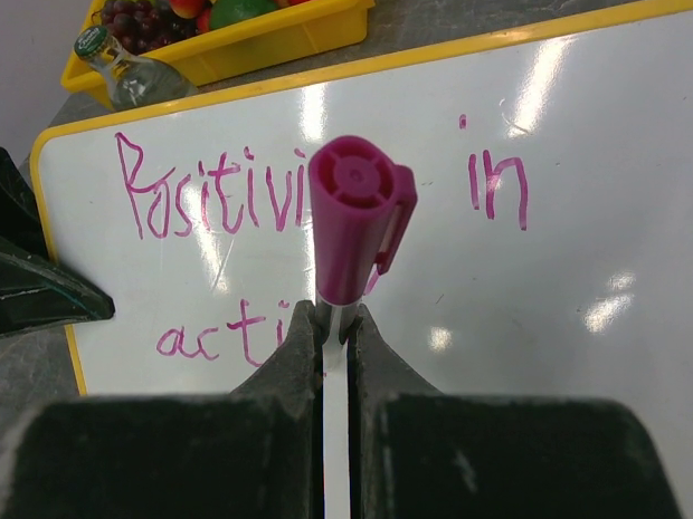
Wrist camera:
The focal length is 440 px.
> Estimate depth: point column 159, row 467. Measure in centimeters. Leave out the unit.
3.3
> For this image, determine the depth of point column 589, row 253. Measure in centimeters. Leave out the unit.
15.9
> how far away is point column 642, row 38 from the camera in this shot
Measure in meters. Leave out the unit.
0.142
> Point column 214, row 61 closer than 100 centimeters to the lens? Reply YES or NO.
YES.
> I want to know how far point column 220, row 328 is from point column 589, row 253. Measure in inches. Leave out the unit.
6.9
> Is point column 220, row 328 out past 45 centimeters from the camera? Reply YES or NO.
NO.
